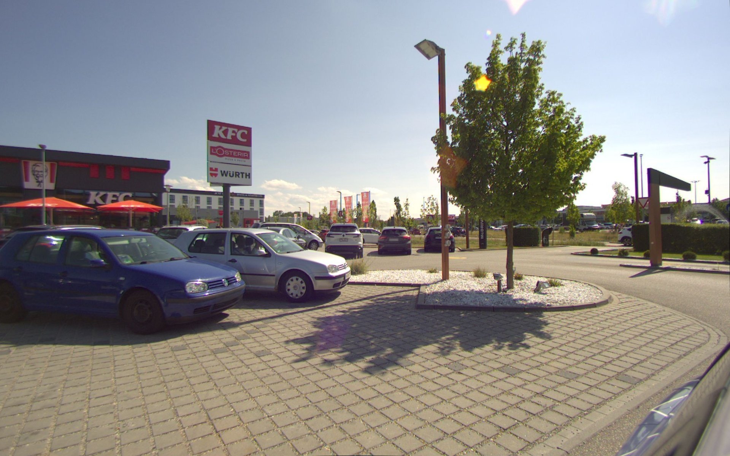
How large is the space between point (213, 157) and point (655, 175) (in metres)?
64.1

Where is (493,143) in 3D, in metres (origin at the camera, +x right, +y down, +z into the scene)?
(2.79, -1.62, 7.87)

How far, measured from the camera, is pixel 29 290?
573 centimetres

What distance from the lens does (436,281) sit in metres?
9.51

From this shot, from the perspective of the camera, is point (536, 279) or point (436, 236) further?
point (436, 236)

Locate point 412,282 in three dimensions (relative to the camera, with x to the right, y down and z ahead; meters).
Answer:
(1.29, 1.38, 9.25)

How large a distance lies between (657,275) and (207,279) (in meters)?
11.7

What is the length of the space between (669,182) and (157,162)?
3249 centimetres

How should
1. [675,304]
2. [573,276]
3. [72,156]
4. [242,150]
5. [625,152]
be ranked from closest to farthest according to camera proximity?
[675,304], [573,276], [625,152], [72,156], [242,150]

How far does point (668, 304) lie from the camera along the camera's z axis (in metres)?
7.11

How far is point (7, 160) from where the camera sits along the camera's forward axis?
26.5 metres

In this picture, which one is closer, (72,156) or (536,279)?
(536,279)

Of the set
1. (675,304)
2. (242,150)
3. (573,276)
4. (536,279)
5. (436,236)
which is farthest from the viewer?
(242,150)

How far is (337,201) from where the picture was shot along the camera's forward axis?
6507 centimetres

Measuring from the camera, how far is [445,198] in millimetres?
9701

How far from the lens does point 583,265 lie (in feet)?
44.6

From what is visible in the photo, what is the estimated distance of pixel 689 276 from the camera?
1039 cm

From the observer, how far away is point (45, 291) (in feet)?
18.5

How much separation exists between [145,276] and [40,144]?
2374 centimetres

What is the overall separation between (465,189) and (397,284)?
111 inches

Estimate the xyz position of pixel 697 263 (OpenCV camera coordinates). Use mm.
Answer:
(12871, 1462, 14394)

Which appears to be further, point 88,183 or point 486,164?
point 88,183

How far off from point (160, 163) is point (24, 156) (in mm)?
8331
